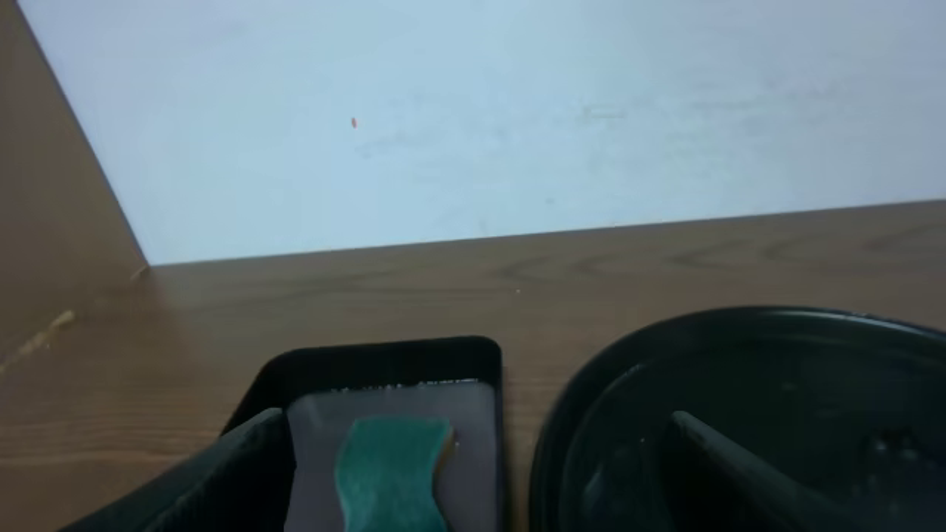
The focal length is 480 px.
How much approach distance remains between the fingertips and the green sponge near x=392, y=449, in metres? 0.149 metres forward.
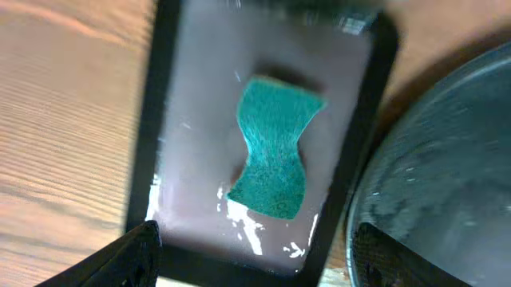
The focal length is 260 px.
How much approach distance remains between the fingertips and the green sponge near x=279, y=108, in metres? 0.140 metres forward.
